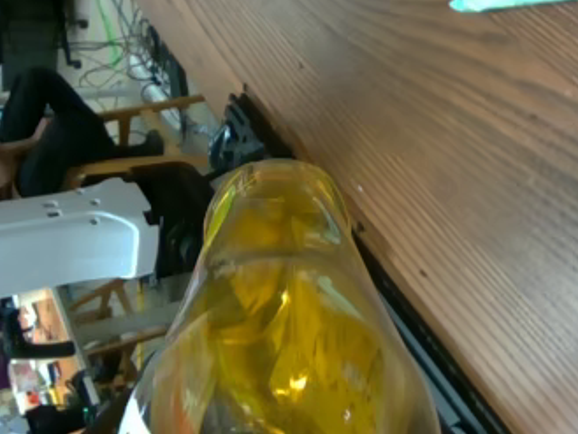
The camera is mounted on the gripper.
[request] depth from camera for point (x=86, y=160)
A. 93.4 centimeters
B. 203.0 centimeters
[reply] B
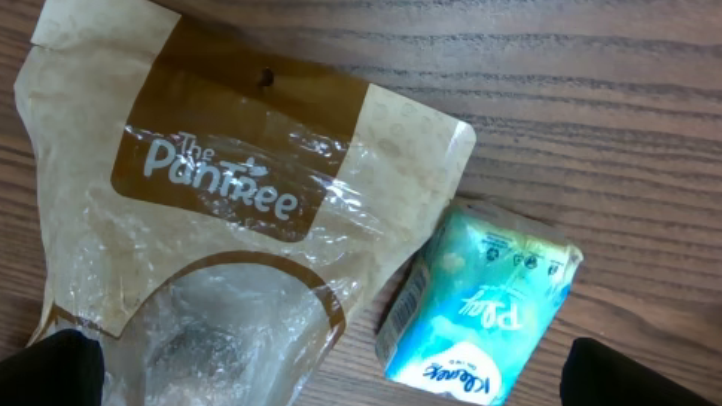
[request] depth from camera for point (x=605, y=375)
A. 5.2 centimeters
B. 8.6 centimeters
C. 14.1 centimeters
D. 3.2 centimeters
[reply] B
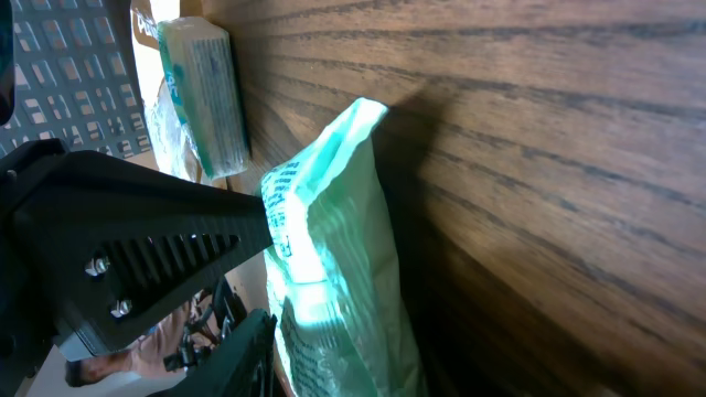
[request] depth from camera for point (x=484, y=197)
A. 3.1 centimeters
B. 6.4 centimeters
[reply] B
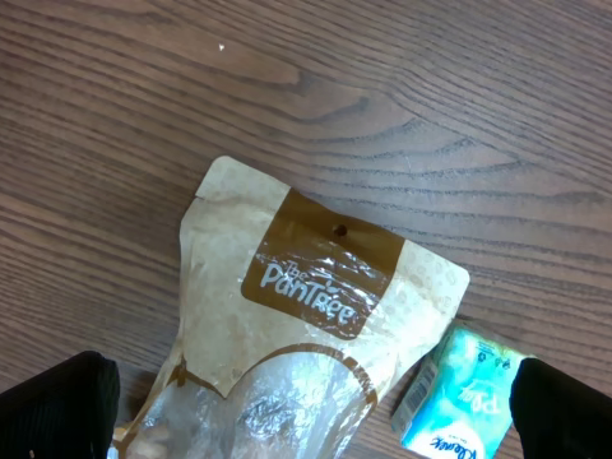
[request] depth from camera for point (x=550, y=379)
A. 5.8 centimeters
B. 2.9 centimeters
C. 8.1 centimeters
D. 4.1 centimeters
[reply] C
